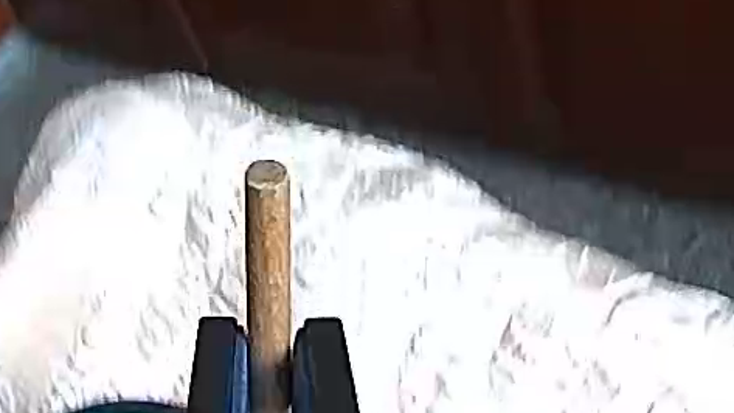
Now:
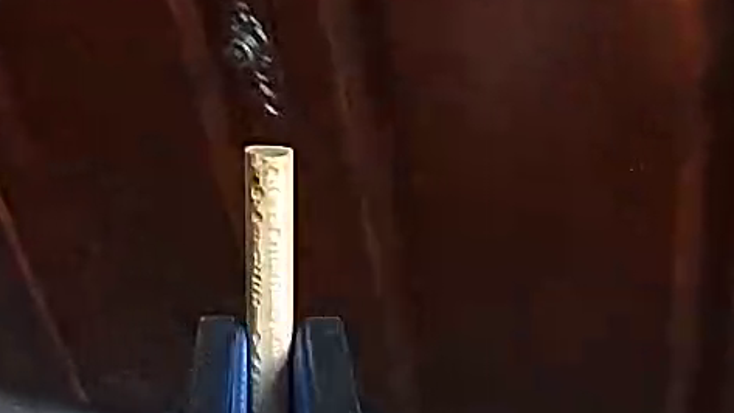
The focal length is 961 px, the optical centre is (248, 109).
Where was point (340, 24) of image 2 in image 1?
out of view
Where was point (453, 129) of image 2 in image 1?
out of view
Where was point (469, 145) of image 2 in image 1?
out of view
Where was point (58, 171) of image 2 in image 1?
out of view
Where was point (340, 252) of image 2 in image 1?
out of view
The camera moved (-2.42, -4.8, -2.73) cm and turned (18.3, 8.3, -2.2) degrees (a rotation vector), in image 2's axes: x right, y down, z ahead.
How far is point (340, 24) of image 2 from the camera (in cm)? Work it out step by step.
In image 1: out of view, so can't triangulate
Estimated depth ≈ 71.2 cm
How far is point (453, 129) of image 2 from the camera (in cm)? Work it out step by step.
In image 1: out of view, so can't triangulate
Estimated depth ≈ 71.2 cm
